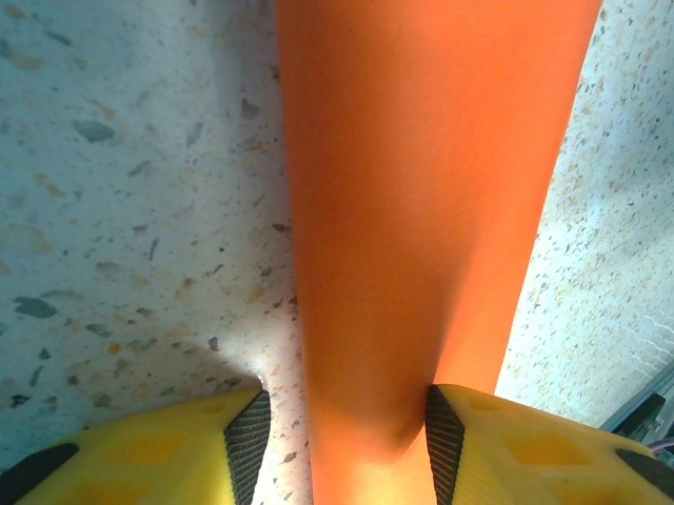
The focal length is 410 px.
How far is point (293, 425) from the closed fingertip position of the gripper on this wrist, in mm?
18

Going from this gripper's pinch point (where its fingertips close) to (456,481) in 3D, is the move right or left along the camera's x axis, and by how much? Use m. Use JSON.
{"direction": "right", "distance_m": 0.020}

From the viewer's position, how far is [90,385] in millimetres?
67

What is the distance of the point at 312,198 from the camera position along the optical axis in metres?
0.070

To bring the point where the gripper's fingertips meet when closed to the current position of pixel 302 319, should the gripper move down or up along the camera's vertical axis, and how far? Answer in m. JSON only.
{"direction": "up", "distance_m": 0.020}

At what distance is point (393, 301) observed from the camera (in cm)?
8.1

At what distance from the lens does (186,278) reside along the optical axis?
6.9 cm

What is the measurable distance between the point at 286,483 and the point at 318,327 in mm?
56

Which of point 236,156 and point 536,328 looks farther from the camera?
point 536,328

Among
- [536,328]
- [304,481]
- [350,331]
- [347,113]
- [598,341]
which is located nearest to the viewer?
[347,113]

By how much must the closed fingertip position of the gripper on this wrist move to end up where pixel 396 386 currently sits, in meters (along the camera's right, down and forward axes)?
(0.012, -0.003, 0.000)

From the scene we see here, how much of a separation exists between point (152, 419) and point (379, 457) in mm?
59

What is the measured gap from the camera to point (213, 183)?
6.4cm

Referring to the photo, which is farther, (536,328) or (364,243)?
(536,328)

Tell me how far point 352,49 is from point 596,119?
9.7 centimetres

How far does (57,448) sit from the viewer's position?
6.3cm

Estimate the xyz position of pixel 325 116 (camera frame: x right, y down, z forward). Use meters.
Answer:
(-0.002, -0.021, 0.064)

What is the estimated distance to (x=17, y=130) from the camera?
48 mm

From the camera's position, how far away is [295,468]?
111 millimetres

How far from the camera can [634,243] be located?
7.28 inches

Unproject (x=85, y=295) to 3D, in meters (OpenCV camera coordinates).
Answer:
(-0.037, 0.006, 0.060)

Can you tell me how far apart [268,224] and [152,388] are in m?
0.037

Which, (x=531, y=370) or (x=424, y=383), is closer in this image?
(x=424, y=383)

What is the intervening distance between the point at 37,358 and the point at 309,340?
0.153 feet

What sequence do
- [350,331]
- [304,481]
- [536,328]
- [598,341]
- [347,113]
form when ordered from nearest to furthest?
[347,113] → [350,331] → [304,481] → [536,328] → [598,341]

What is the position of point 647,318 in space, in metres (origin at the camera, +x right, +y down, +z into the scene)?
(0.199, 0.043, 0.260)

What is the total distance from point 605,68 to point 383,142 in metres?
0.087
